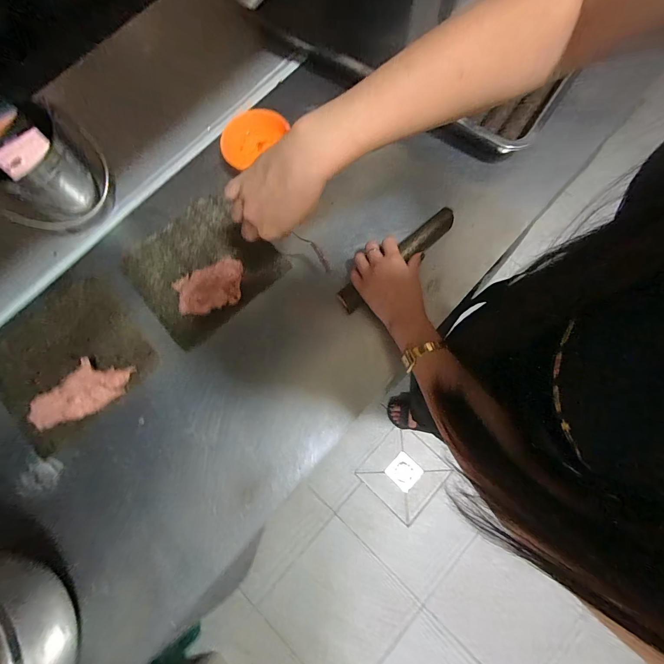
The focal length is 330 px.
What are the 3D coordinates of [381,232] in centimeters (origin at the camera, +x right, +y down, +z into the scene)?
(7.6, -15.2, 50.2)

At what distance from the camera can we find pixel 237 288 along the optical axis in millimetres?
470

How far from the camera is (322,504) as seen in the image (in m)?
1.151

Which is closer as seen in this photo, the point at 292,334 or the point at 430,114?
the point at 430,114

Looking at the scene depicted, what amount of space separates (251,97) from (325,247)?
0.332m

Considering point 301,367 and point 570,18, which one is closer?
point 570,18

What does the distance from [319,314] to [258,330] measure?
0.306 ft

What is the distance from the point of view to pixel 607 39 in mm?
207

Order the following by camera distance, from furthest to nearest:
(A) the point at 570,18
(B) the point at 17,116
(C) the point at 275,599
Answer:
(C) the point at 275,599 → (B) the point at 17,116 → (A) the point at 570,18

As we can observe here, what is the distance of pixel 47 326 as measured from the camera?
477mm

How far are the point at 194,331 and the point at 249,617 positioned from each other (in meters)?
1.091

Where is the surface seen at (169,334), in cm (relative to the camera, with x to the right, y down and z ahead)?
(-23.8, 0.4, 48.0)

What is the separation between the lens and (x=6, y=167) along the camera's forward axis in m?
0.456

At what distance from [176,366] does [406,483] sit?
977mm

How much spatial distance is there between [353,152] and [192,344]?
1.142ft

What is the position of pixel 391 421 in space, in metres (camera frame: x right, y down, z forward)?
(0.213, 0.320, 1.169)

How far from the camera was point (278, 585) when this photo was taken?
1.089 metres

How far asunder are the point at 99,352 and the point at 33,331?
111 mm

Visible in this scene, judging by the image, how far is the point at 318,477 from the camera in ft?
3.810

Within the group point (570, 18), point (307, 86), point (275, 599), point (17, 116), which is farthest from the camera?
point (275, 599)

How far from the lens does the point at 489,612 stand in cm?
109.2

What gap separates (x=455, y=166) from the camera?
1.693ft

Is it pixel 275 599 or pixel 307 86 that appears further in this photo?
pixel 275 599
